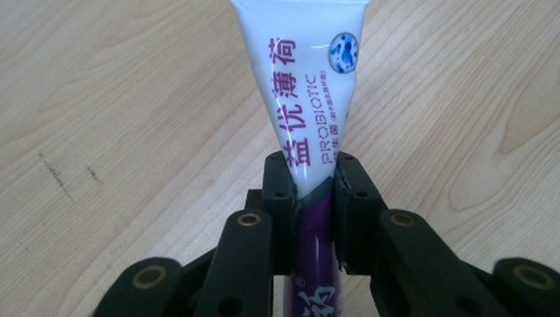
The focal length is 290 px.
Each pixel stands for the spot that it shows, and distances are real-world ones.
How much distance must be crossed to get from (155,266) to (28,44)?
0.24m

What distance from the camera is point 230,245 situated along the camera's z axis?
2.49 inches

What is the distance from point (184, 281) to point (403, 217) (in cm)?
5.5

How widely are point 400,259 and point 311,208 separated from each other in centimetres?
3.4

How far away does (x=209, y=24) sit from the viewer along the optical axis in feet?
0.64

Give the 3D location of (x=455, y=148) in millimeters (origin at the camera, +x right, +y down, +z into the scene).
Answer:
(101, -6, 166)

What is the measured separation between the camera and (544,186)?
15.8 cm

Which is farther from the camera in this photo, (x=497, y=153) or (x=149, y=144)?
(x=149, y=144)

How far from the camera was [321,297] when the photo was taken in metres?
0.09

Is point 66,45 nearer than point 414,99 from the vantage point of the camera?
No

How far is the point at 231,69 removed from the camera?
18.7 centimetres

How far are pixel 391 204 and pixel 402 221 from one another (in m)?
0.10

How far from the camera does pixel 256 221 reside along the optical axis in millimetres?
72

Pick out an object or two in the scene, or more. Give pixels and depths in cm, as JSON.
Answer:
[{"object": "toothpaste tube", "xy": [309, 99], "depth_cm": 8.1}]

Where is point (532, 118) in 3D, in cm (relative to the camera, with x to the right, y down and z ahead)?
(14.5, -2.3, 16.3)

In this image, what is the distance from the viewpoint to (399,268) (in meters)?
0.06

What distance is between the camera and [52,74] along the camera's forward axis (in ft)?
0.66
